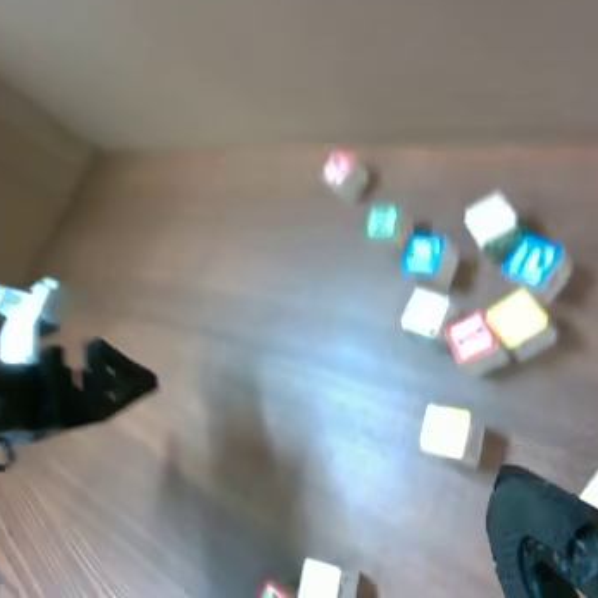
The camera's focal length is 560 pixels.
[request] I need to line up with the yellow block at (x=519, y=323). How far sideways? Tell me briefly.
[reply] Best guess: 20.1 cm to the right.
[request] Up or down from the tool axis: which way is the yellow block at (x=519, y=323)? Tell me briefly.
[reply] Move the gripper down.
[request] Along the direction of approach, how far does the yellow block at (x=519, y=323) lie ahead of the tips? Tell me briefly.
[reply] Roughly 26.2 cm ahead of the tips.
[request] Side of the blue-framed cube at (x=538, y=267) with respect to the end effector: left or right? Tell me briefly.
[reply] For the blue-framed cube at (x=538, y=267), it's right.
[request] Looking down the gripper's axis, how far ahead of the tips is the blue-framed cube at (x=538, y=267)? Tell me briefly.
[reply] Approx. 28.4 cm.
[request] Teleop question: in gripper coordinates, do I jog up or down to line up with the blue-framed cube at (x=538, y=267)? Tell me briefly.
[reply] Go down.
